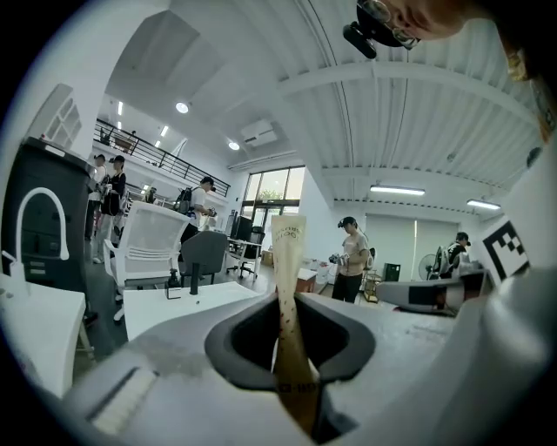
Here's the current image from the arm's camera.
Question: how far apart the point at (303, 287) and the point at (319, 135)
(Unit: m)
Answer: 2.16 metres

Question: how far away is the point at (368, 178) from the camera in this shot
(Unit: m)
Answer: 2.20 metres

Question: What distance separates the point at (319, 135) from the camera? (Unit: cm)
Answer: 172 centimetres

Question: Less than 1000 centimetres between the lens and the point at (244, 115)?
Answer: yep

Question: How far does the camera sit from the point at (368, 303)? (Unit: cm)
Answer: 256 centimetres

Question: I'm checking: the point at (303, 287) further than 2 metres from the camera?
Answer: nope

